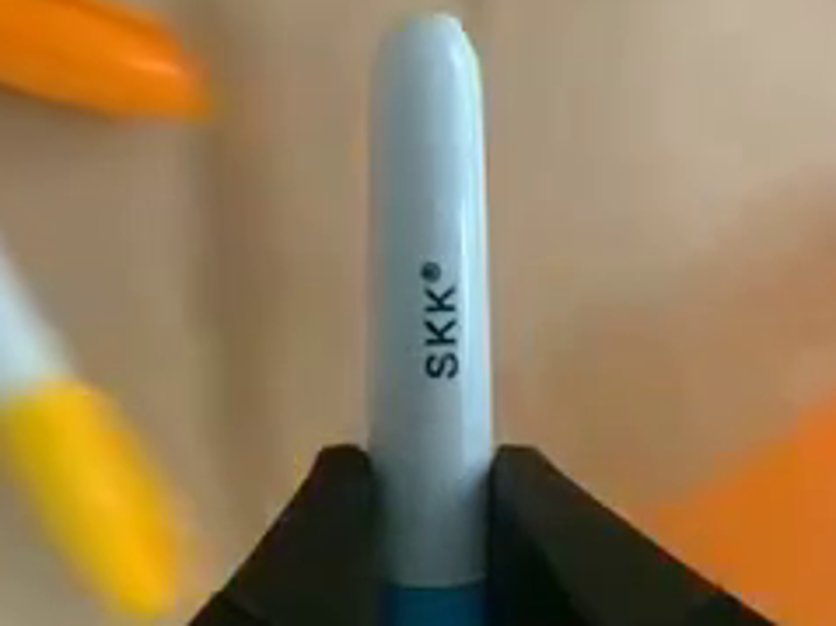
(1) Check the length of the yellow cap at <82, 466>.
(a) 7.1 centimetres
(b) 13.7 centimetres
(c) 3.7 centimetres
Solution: c
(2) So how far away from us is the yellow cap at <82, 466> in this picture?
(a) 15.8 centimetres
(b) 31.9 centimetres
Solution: a
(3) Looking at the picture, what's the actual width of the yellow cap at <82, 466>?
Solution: 1.6 centimetres
